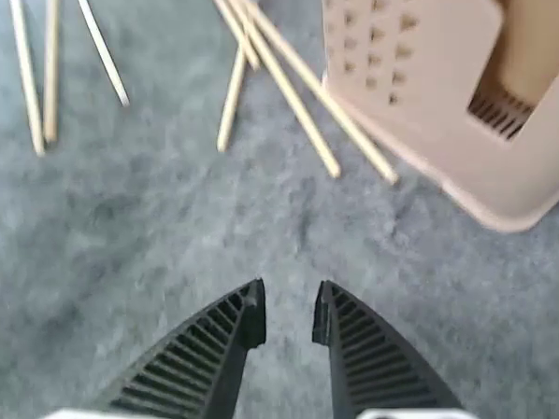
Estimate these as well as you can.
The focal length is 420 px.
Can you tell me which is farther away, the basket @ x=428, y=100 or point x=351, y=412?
basket @ x=428, y=100
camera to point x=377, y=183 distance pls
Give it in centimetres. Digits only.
22.2
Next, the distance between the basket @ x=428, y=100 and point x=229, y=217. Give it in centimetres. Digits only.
11.3
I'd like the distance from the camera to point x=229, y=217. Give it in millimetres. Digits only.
223
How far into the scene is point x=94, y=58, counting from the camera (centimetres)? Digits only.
28.7
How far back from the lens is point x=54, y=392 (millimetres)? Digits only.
194
